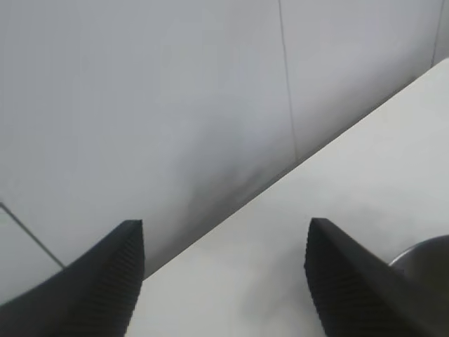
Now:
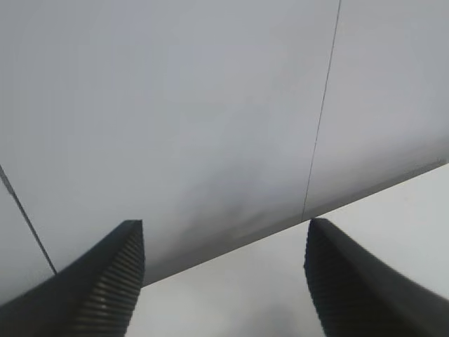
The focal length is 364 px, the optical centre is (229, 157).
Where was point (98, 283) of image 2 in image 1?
on the gripper
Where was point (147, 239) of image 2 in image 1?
[153, 223]
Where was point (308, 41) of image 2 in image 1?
out of view
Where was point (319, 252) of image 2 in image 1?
on the gripper
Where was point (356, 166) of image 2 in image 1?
[334, 99]
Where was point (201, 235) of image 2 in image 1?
[205, 206]
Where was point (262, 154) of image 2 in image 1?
[240, 108]
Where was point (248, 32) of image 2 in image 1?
out of view
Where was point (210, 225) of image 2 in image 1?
[211, 194]
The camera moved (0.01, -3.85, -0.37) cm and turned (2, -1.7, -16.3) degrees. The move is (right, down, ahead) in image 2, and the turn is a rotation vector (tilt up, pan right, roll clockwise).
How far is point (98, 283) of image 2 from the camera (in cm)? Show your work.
Match in image 1: it moves with the camera, so can't triangulate
Estimated depth ≈ 8.4 cm
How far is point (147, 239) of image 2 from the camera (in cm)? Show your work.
Match in image 1: (153, 223)
Lens distortion: small
With the camera's turn undone = (153, 223) rotated by (-2, 1.7, 16.3) degrees = (146, 213)
Disparity in y = 213 - 239 = -26 px
Pixels from centre = 213 - 157 = 56 px
Depth = (focal length * move down - pixels from centre * move ahead) / disparity = (364 * (-3.85) - 56 * (-0.37)) / (-26) = (-1401.4 - (-20.72)) / (-26) = -1380.68 / (-26) = 53.1 cm
